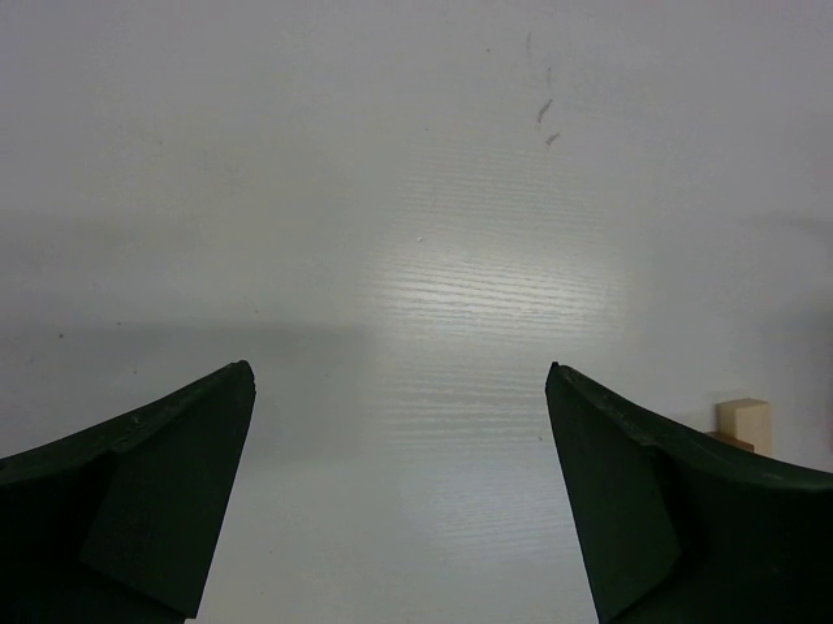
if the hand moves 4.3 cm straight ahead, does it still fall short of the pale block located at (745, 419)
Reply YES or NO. YES.
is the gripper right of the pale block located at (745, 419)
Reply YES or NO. NO.
